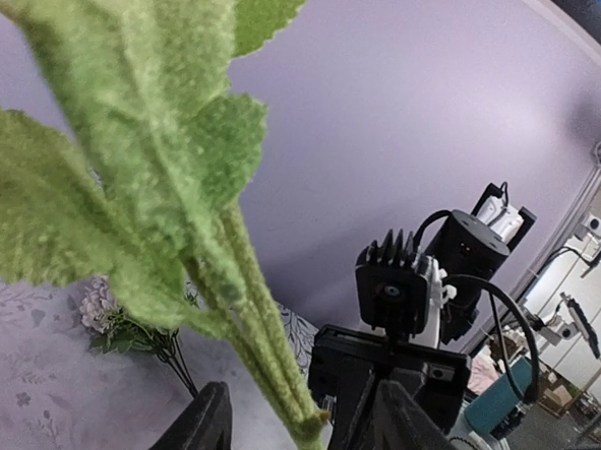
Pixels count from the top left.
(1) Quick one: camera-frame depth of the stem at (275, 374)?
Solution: 7.0 cm.
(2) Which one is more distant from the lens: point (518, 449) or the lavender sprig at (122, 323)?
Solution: Point (518, 449).
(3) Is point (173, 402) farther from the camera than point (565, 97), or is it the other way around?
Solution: Point (565, 97).
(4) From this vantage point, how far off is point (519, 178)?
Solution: 66.5 cm.
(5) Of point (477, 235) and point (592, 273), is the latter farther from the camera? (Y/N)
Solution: Y.
